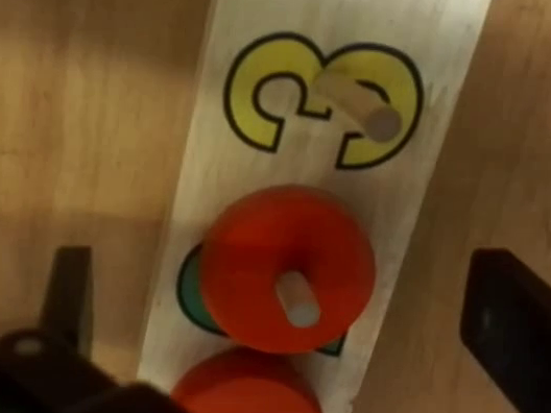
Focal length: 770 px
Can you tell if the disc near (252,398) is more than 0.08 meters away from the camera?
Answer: yes
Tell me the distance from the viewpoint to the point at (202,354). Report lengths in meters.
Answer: 0.183 meters
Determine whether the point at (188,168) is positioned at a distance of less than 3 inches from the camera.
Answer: no
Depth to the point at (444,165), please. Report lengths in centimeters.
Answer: 18.5 centimeters
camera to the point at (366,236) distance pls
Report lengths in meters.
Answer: 0.183 meters
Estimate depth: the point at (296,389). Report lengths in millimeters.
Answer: 179 millimeters
